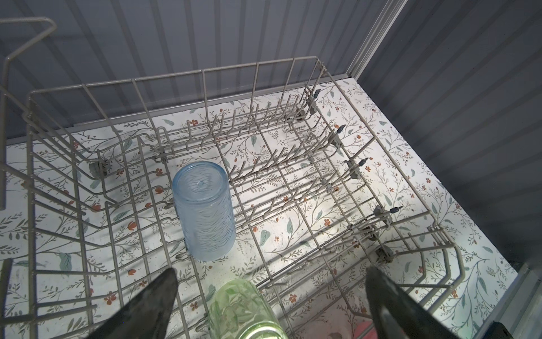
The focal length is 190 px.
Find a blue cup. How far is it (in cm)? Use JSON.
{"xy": [202, 198], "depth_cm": 21.9}
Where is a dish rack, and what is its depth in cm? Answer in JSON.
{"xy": [119, 172], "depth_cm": 38.7}
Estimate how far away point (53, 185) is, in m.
0.35
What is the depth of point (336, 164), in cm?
51.8
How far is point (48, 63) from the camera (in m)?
0.33
